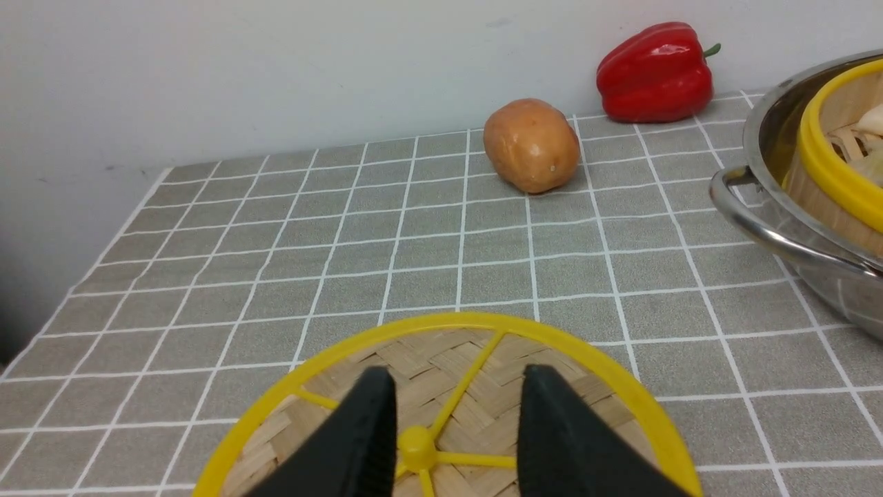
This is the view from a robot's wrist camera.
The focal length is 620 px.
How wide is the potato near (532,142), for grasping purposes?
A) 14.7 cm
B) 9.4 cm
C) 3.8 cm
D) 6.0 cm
D)
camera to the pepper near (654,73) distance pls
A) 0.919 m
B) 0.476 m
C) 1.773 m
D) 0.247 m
B)
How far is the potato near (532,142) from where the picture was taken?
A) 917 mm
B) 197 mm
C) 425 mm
C)
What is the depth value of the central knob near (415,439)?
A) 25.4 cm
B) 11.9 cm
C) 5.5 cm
A)
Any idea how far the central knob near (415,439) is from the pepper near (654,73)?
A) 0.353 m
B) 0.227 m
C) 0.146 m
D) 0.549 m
A)
